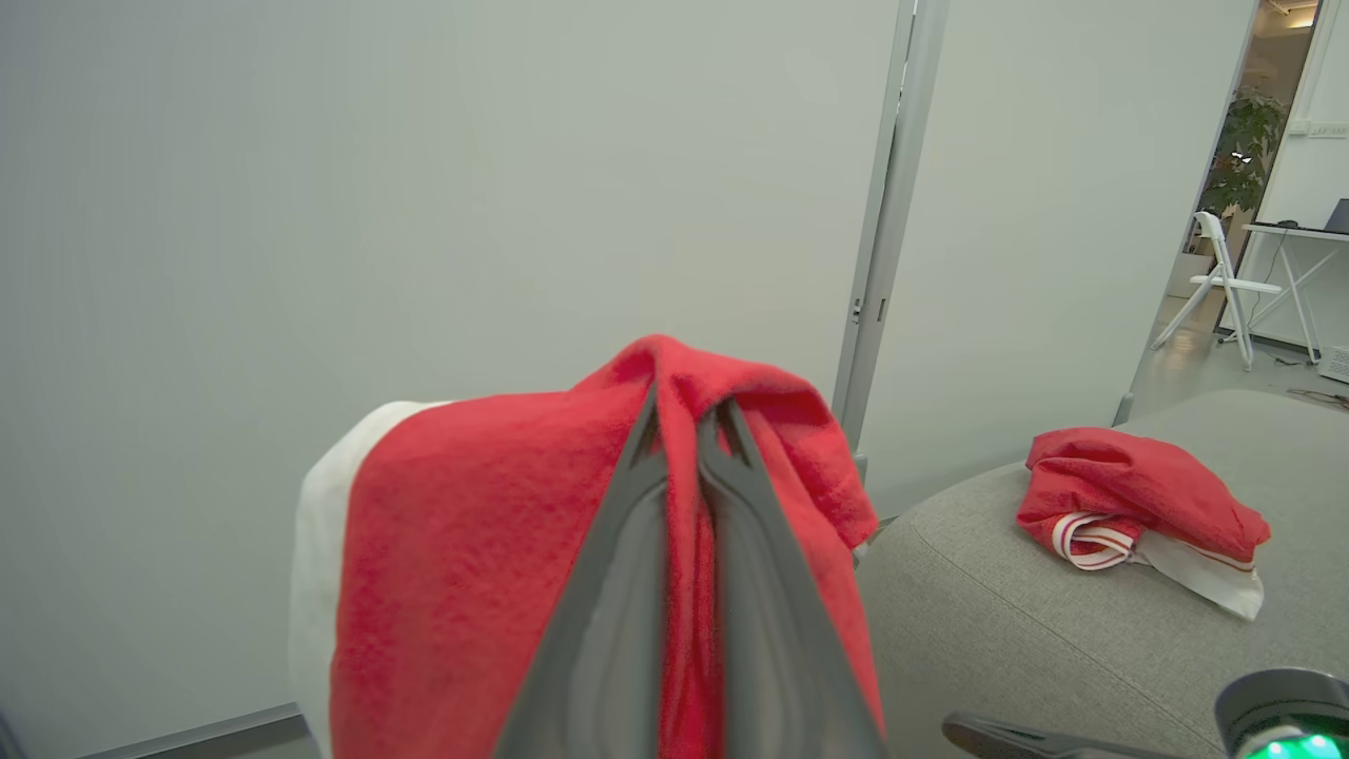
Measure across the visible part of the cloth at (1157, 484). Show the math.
Real size ≈ 10.6 cm
Edges: (1135, 561), (1170, 443)
Apparent size = √((1170 - 1135)² + (561 - 443)²) = 123 px
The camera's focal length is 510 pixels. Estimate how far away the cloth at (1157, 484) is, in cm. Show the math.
Distance from the camera = focal length · real size / apparent size = 510 · 10.6 / 123 = 44.0 cm
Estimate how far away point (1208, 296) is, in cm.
312.8
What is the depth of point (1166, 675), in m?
0.34
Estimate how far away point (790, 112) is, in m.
0.58
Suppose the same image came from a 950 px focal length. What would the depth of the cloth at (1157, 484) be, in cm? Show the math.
Distance from the camera = focal length · real size / apparent size = 950 · 10.6 / 123 = 81.9 cm
